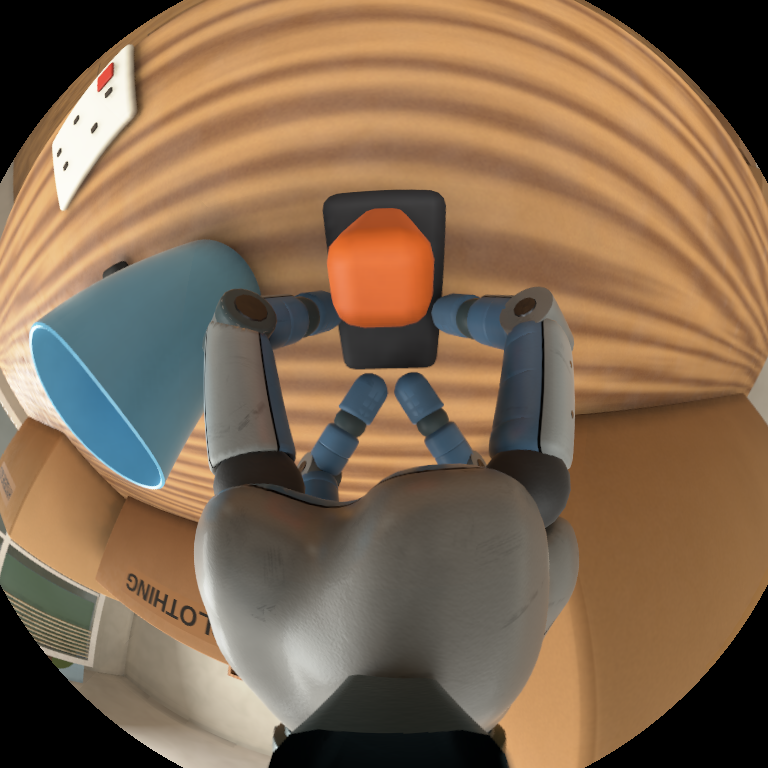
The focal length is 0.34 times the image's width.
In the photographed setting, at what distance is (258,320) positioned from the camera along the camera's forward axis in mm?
73

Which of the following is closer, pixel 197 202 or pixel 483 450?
pixel 197 202

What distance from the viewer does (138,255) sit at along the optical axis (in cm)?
15.5

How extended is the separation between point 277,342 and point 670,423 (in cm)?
53.3

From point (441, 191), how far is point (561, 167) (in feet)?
0.348

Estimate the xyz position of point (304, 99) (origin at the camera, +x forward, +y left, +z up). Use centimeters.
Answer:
(9.7, 5.6, 19.9)

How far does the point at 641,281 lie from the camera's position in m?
0.163

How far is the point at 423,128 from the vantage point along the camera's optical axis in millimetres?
115

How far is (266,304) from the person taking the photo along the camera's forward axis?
3.19 inches

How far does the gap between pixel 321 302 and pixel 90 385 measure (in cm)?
19.8

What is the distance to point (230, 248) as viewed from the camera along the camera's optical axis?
0.165 m

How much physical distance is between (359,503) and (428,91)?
0.229 metres

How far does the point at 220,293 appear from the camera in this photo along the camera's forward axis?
0.140m

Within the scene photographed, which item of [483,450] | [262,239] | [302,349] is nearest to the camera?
[262,239]

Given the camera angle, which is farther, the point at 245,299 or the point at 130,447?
the point at 130,447

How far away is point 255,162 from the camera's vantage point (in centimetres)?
12.6

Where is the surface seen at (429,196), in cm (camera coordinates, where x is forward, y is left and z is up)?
(9.9, -2.1, 8.8)

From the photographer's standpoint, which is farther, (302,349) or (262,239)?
(302,349)

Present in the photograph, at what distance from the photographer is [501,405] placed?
2.42 inches

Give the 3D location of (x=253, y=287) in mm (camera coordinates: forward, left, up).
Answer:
(180, 104, 77)

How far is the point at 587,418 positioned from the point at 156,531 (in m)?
1.192

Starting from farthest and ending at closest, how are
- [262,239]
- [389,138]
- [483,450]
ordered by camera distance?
[483,450] > [262,239] > [389,138]

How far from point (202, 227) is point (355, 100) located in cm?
15.5
